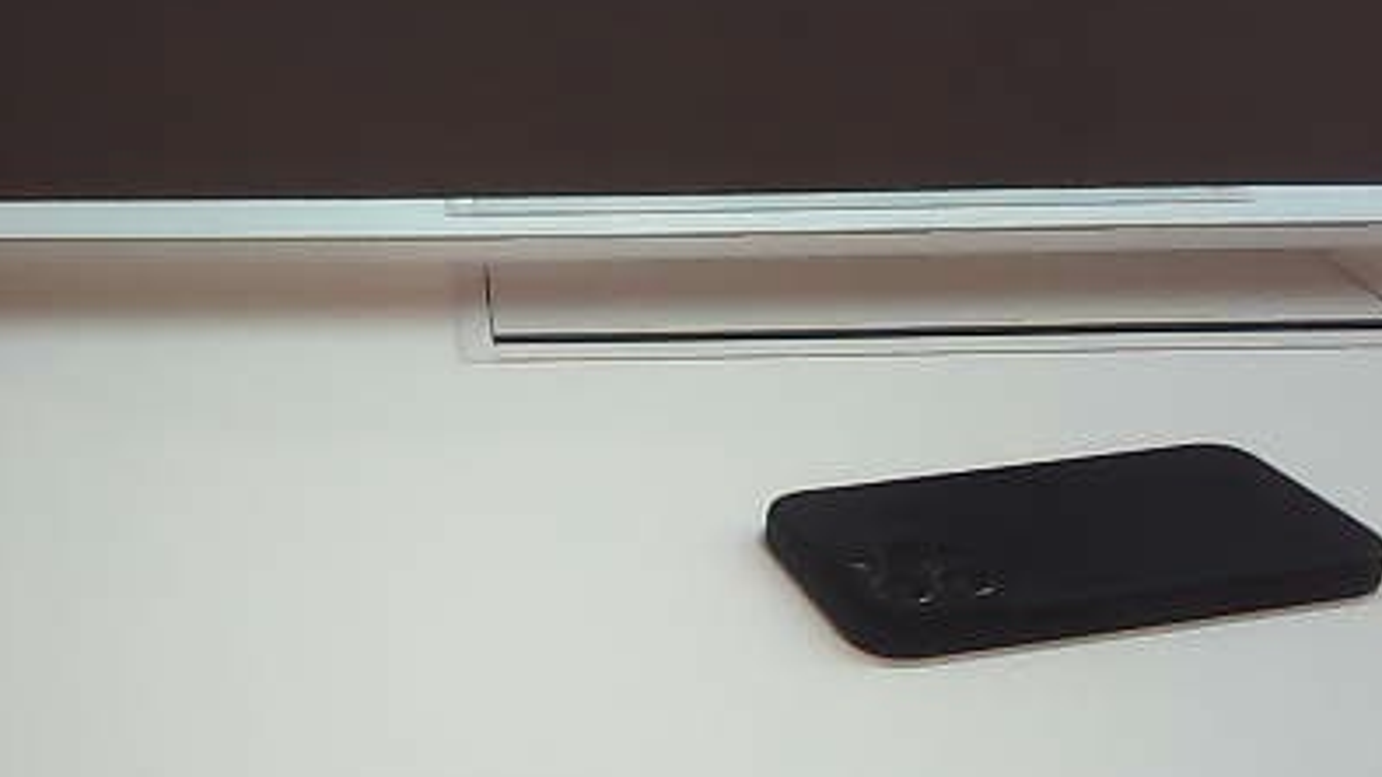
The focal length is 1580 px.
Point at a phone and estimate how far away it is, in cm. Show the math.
Location: (928, 565)
Edge pixels: (801, 581), (1349, 515)
Size in the image = √((1349 − 801)² + (581 − 515)²) = 552 px
Actual size ≈ 16.8 cm
Depth = focal length × actual size ÷ size in the image = 1580 × 16.8 ÷ 552 = 48.1 cm
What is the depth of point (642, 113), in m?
0.70
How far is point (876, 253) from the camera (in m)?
0.72
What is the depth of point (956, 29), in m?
0.68
